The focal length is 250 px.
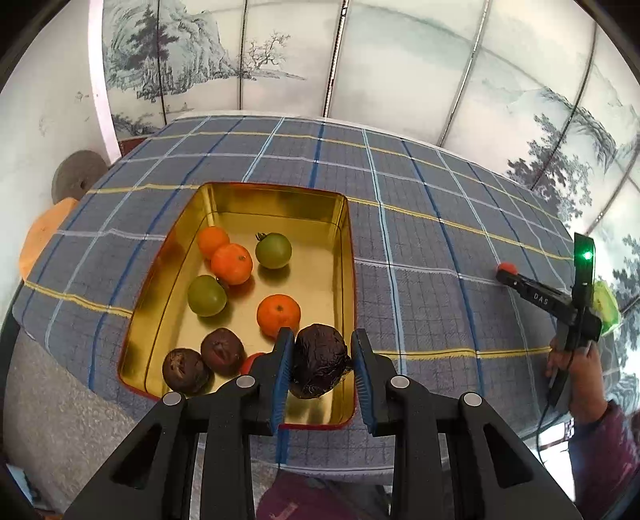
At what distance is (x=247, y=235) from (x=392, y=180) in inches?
10.89

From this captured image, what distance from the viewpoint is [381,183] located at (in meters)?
0.392

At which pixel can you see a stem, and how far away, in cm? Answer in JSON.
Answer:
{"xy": [261, 237], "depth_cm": 24.3}

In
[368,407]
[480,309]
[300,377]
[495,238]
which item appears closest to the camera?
[368,407]

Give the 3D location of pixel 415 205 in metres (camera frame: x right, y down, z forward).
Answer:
(0.154, -0.105, 0.368)

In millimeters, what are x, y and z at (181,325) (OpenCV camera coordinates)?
(-132, 52, 203)

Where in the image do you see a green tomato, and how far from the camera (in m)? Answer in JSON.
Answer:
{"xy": [207, 295], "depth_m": 0.194}

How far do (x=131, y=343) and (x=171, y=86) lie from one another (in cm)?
141.7

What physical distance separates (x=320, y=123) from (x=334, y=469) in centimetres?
65.2

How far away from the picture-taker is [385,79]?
26.99 inches

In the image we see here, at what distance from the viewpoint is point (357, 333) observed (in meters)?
0.110

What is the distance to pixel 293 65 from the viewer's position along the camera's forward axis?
736 mm

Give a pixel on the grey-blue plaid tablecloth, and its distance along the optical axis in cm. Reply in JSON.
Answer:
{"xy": [419, 249], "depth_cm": 30.7}

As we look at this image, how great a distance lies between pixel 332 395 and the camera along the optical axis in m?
0.188

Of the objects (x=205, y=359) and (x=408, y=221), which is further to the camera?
(x=408, y=221)

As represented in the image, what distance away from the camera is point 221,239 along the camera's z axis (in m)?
0.236

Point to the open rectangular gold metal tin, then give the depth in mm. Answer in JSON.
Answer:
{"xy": [224, 200], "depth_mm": 277}

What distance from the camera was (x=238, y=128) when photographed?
476 mm

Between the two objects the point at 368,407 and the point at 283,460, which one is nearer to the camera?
the point at 368,407

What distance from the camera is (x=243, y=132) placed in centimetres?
46.2

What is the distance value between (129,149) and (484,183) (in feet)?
6.378
